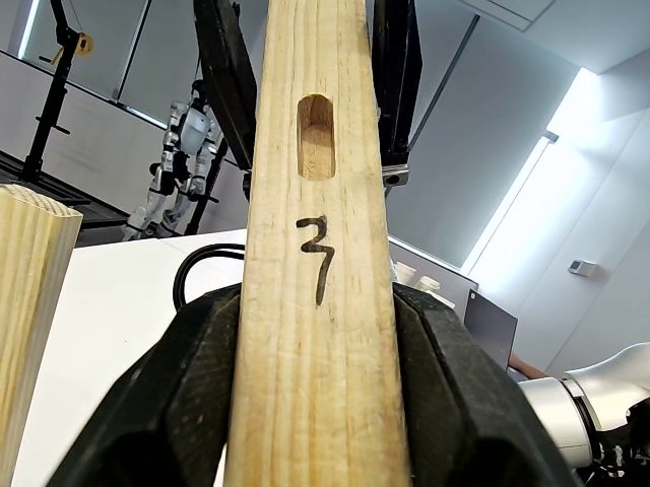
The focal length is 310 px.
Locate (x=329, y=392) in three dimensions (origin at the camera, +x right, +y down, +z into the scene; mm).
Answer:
(1, 28, 68)

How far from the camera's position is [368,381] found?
0.227ft

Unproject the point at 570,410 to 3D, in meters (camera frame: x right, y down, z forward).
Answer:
(0.204, 0.121, 0.256)

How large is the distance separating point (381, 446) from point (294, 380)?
0.075ft

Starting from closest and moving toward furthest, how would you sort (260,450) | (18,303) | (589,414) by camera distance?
1. (260,450)
2. (18,303)
3. (589,414)

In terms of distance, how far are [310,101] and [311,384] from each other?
3.53 inches

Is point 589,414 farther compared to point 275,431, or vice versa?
point 589,414

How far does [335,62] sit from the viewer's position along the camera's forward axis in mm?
108

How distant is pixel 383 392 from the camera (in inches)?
2.70

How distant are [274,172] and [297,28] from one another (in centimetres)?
6.3

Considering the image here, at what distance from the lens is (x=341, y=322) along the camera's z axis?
0.074m

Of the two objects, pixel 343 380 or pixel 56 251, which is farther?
pixel 56 251

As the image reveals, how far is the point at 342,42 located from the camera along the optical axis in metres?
0.112

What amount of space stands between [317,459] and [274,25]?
14.0 cm

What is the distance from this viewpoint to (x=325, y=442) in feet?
0.213

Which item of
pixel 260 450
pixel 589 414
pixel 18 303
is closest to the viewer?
pixel 260 450

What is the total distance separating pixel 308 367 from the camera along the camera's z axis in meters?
0.070

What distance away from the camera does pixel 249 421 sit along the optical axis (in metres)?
0.066

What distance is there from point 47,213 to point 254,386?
15.8 cm

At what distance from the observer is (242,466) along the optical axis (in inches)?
2.51

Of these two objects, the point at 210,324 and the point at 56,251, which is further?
the point at 56,251

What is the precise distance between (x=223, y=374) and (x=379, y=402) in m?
0.035

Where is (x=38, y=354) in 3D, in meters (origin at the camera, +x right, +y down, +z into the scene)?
(-0.162, 0.050, 0.173)
